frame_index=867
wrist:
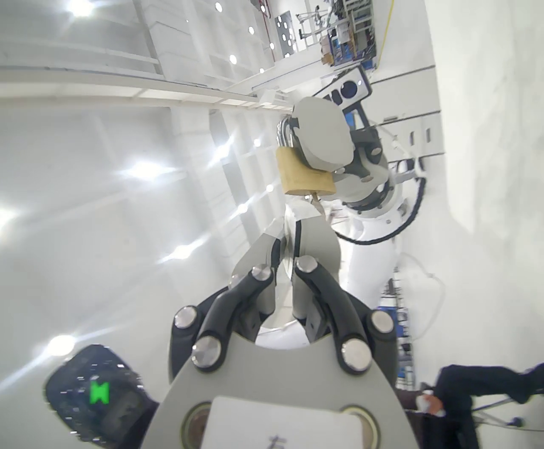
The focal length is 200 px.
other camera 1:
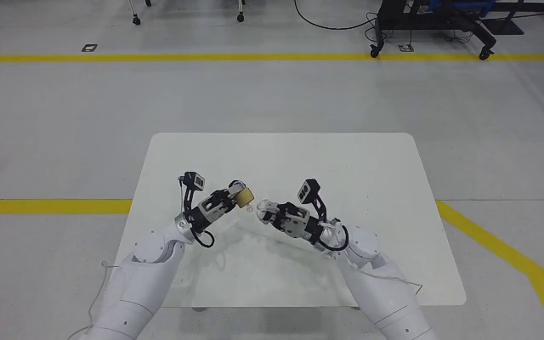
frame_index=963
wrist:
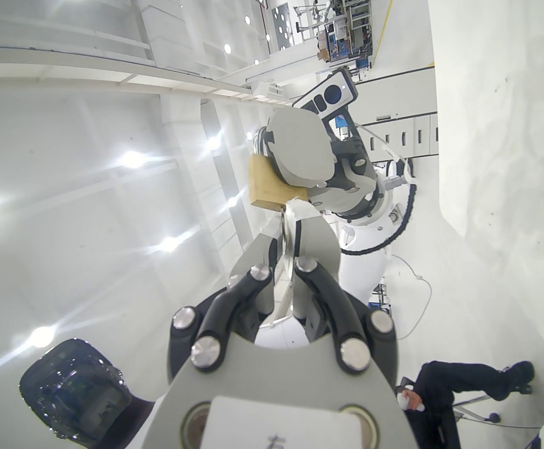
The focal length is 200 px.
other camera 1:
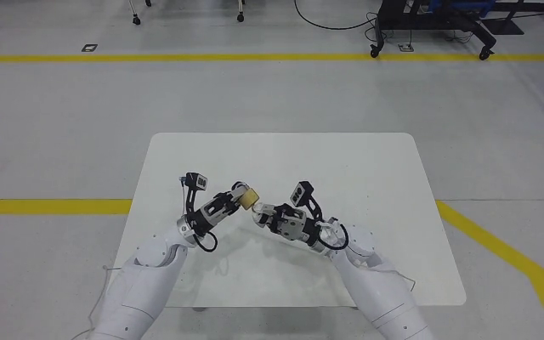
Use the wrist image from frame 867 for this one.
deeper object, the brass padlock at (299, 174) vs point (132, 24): Point (132, 24).
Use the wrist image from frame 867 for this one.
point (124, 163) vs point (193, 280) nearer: Point (124, 163).
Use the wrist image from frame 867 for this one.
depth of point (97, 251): 2.72 metres.
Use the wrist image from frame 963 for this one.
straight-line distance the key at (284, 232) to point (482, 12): 0.36 metres.
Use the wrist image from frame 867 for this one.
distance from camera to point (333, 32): 4.12 metres.
